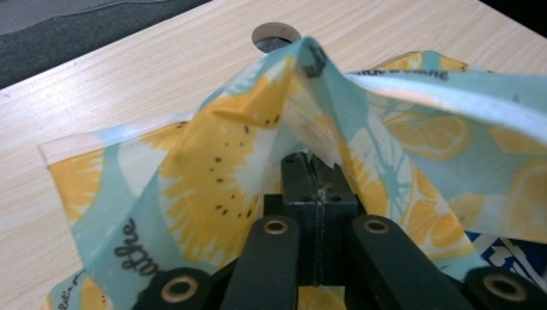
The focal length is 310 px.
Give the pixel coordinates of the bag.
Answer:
(215,162)

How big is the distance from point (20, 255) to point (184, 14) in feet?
0.807

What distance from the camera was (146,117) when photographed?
9.56 inches

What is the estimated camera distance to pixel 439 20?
0.345 m

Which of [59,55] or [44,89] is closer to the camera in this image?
[44,89]

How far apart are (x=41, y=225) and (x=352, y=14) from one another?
13.31 inches

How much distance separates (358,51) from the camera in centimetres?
30.4

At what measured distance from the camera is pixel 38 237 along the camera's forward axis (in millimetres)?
191

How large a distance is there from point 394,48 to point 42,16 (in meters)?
1.485

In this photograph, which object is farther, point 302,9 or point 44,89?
point 302,9

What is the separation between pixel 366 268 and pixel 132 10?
1.542 meters

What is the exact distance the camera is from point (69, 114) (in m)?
0.239

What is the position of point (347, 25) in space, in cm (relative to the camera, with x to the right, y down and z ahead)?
(7.9, -13.8, 32.4)

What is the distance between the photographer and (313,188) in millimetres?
88

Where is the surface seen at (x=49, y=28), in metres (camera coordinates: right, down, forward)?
(-0.882, -0.498, 1.219)

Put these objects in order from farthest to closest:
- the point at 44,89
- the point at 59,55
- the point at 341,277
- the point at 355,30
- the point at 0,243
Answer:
the point at 59,55
the point at 355,30
the point at 44,89
the point at 0,243
the point at 341,277

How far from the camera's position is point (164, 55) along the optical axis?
0.279 metres

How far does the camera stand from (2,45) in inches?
45.33
